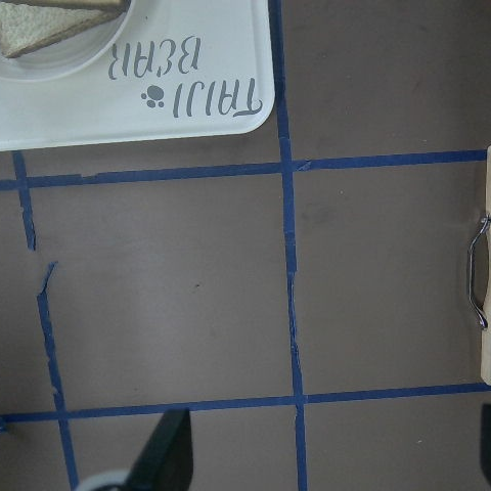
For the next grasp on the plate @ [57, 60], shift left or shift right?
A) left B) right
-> A
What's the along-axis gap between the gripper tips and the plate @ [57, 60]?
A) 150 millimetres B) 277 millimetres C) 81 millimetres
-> B
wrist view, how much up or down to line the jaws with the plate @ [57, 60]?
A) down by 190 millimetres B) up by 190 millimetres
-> B
